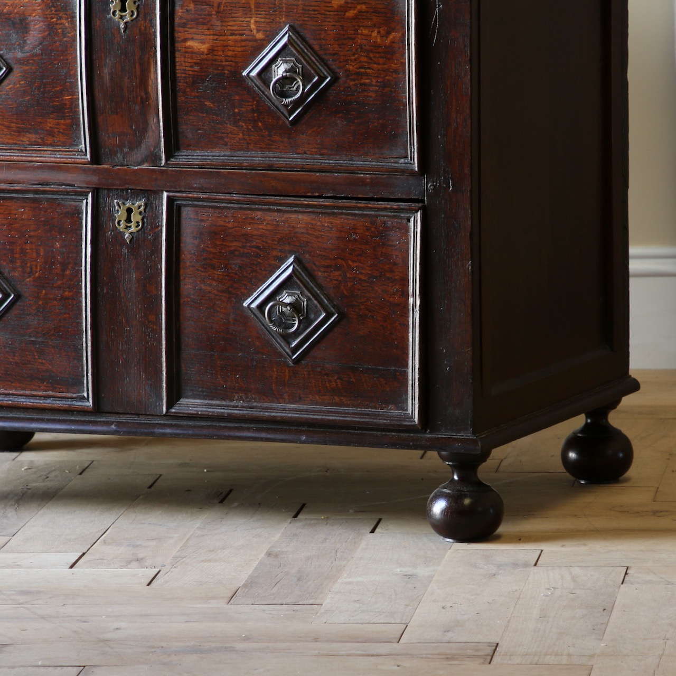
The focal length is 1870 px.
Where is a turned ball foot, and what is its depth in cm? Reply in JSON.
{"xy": [598, 449], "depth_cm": 288.4}
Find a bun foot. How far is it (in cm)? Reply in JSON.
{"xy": [465, 506], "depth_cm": 261.8}
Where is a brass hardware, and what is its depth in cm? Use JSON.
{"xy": [287, 81], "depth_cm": 256.7}
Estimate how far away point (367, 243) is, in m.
2.583
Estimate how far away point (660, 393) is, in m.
3.498
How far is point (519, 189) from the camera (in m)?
2.649
